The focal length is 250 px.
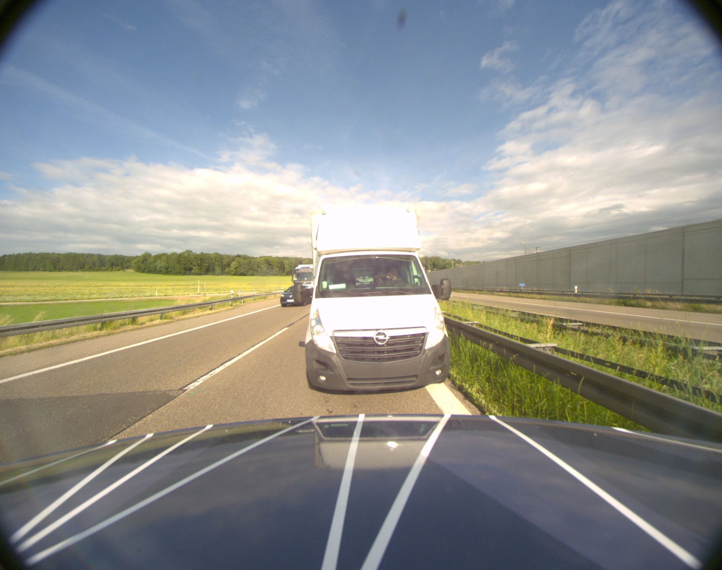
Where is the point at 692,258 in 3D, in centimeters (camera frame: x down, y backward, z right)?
(-215, -1872, 2437)

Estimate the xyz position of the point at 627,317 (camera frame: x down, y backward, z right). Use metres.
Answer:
(1.42, -12.11, 12.65)

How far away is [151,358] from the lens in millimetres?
6418

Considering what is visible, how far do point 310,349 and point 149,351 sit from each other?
6693 mm

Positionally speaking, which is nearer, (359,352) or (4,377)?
(359,352)

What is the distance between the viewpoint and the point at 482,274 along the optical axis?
50.3 metres

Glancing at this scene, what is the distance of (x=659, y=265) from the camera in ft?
68.0

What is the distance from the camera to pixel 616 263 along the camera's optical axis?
24.2 metres

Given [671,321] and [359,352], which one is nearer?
[359,352]

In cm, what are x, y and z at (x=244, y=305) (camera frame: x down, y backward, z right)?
(163, -2307, -1075)

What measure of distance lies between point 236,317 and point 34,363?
8.48 meters

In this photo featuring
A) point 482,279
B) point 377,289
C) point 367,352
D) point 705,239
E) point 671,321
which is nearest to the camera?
point 367,352

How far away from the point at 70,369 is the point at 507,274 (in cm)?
4748

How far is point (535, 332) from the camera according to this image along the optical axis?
5.55m

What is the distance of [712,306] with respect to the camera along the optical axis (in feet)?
43.2

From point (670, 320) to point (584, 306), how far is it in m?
6.62

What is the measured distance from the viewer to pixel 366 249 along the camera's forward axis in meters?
4.23

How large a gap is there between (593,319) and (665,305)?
8719 millimetres

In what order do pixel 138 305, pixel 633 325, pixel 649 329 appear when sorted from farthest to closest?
pixel 138 305 > pixel 633 325 > pixel 649 329

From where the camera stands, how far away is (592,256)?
26.7 meters

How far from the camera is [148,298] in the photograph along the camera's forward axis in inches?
1868

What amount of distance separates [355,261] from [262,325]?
27.1ft

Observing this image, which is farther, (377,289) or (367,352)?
(377,289)
